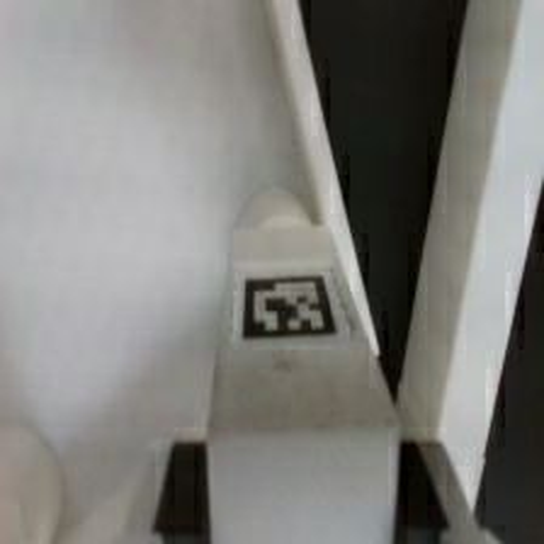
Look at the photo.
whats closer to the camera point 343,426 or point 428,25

point 343,426

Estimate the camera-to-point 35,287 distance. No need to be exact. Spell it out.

six inches

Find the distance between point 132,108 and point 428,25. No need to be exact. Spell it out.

four inches

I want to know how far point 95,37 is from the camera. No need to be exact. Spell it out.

five inches

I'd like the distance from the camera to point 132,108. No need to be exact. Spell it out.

five inches

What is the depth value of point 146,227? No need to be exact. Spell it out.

six inches

